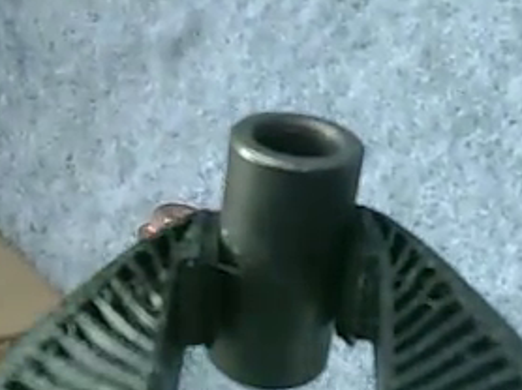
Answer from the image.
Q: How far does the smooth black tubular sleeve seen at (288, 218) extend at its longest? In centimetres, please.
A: Roughly 3.9 centimeters at its longest.
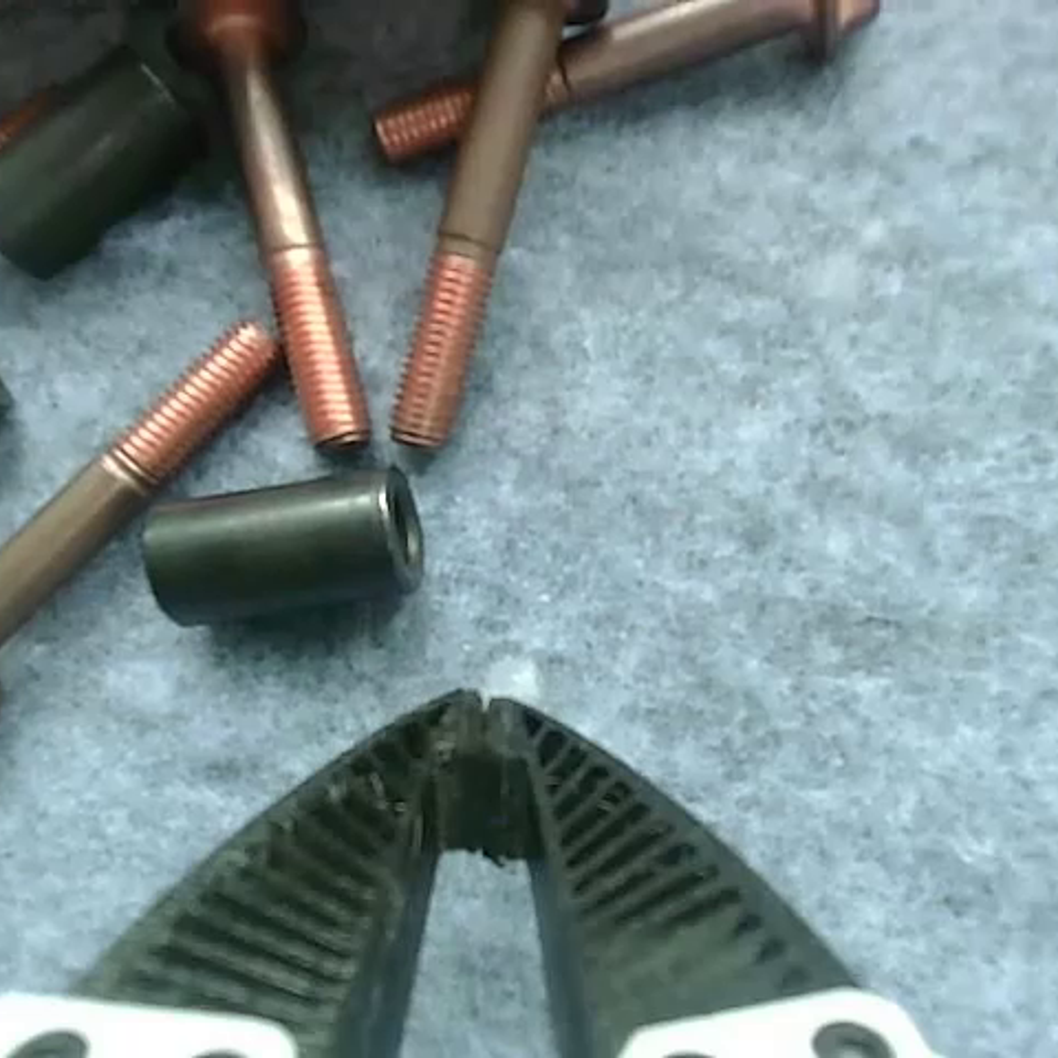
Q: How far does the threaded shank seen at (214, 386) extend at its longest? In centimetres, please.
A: Roughly 2.7 centimeters at its longest.
